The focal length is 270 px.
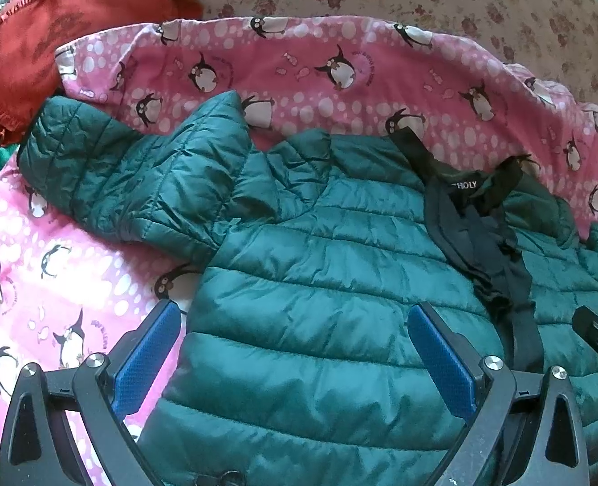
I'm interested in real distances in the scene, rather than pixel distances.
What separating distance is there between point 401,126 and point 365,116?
0.046 meters

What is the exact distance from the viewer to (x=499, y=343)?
0.476 feet

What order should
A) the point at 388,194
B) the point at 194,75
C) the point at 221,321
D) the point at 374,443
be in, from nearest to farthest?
1. the point at 374,443
2. the point at 221,321
3. the point at 388,194
4. the point at 194,75

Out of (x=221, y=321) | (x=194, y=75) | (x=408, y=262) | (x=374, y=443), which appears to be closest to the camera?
(x=374, y=443)

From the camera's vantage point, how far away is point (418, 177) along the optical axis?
28.1cm

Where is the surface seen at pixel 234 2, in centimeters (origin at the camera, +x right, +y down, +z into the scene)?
(-9.6, -36.6, 29.0)

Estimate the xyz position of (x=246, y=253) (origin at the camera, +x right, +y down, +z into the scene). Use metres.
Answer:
(-0.035, 0.007, 0.179)

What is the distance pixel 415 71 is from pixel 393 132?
0.085 meters

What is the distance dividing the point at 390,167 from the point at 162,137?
0.282 meters

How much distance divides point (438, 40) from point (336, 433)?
37.5cm

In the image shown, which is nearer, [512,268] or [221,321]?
[221,321]

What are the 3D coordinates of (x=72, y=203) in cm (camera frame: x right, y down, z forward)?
(-27.8, -4.5, 25.1)

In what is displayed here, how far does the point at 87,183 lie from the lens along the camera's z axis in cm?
25.8

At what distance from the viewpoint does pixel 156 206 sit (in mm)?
165

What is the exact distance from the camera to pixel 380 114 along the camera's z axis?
29.8cm

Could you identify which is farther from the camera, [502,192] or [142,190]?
[502,192]

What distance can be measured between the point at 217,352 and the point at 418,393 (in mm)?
115

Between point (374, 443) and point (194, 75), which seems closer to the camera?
point (374, 443)

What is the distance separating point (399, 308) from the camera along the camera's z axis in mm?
166

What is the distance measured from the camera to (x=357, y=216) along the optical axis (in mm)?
235

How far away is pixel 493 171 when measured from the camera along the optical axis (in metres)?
0.280

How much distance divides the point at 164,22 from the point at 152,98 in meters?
0.136

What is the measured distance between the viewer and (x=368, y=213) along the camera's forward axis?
0.244 m
